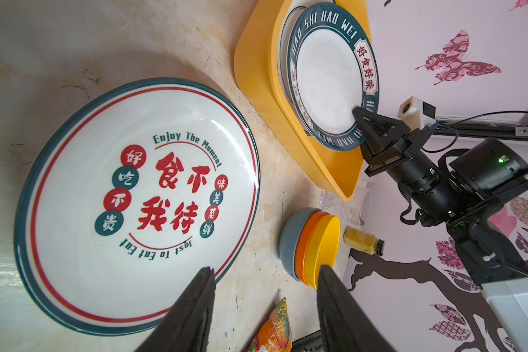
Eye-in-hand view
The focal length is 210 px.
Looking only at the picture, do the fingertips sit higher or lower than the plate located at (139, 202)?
lower

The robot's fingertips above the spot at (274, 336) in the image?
yes

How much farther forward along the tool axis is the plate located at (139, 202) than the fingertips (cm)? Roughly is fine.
8

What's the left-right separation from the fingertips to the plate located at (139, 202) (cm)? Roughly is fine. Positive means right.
-10

